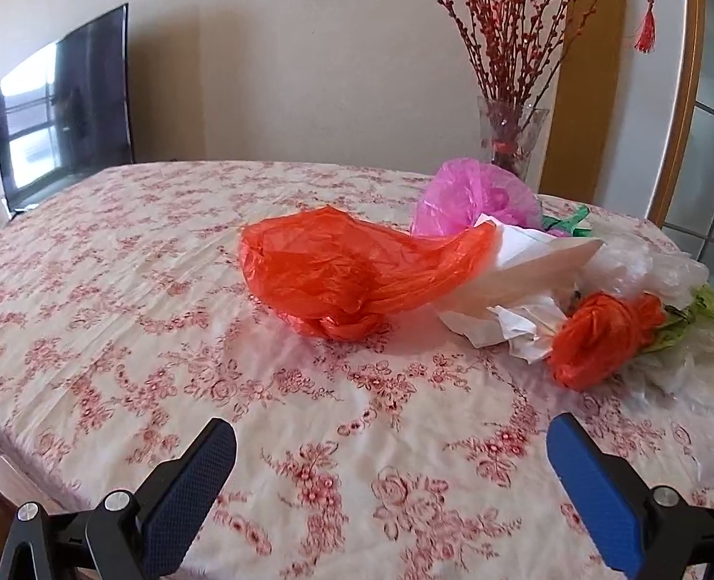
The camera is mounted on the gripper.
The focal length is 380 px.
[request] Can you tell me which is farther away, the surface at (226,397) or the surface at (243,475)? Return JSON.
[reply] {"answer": "surface at (226,397)"}
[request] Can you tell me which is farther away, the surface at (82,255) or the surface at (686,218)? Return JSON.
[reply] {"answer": "surface at (686,218)"}
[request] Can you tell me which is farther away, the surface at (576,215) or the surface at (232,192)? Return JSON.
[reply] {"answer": "surface at (232,192)"}
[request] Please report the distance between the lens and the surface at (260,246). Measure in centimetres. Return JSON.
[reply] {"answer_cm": 21.3}
